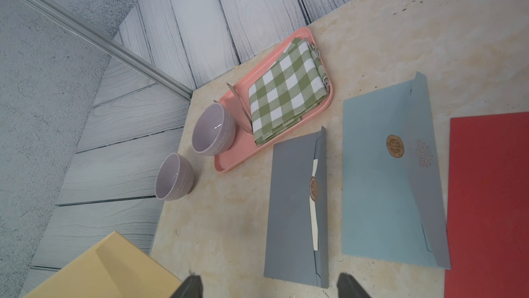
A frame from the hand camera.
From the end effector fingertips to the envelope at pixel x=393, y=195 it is 0.225 m.
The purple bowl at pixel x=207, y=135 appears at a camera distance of 0.506 m.
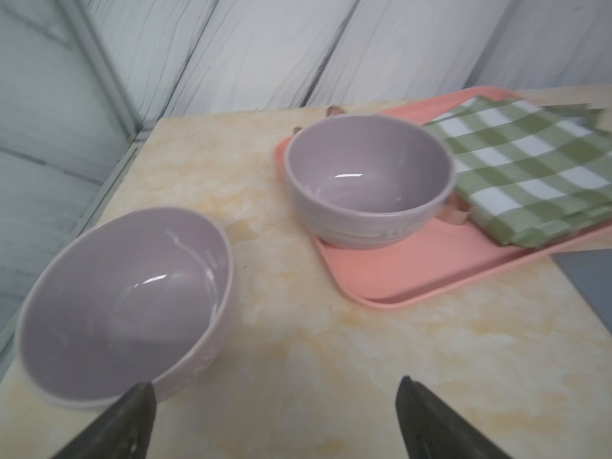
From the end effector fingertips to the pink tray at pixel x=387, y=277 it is 0.129 m.
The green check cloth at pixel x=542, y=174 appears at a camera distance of 0.222 m.
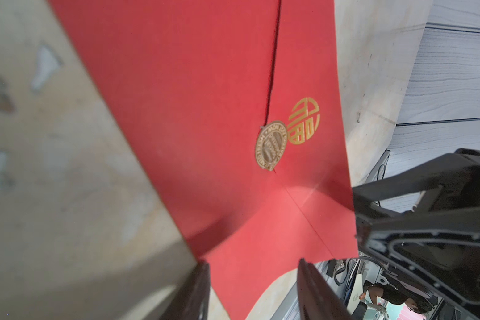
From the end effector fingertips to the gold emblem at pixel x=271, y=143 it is 0.056 m.
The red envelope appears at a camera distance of 0.055 m.
